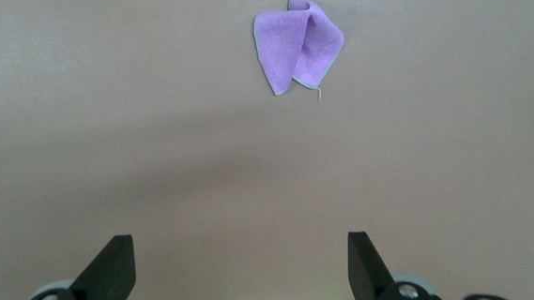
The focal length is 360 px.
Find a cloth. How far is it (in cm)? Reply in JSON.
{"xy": [298, 41], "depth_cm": 59.3}
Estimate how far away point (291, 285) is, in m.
0.69
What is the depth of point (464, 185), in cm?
65.4
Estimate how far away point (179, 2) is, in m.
0.61
